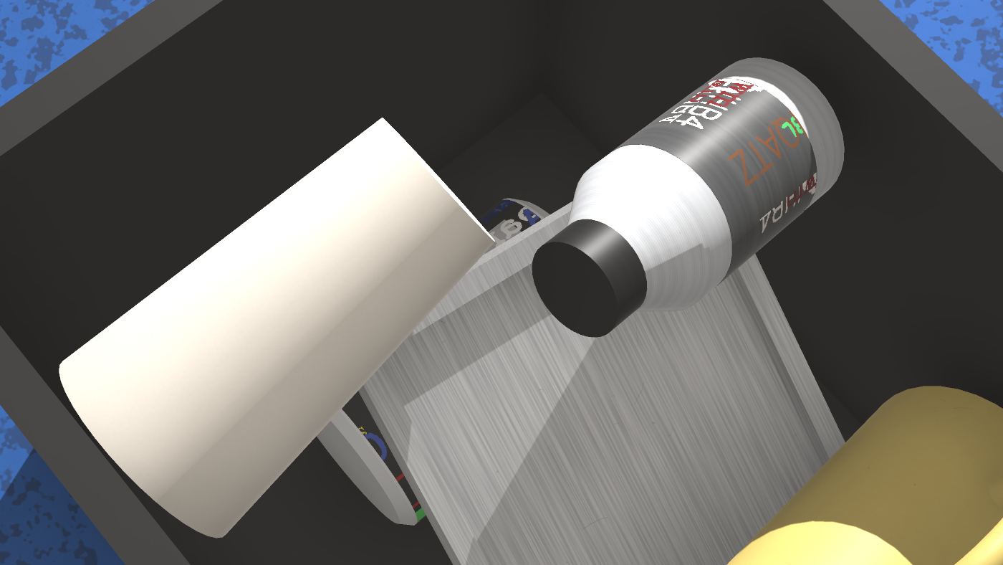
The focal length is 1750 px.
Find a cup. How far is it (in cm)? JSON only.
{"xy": [273, 330], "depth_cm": 45.6}
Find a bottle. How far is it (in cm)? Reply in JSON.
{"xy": [690, 197], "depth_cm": 47.5}
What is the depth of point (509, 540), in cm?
53.7
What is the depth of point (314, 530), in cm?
66.1
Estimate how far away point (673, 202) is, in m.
0.474
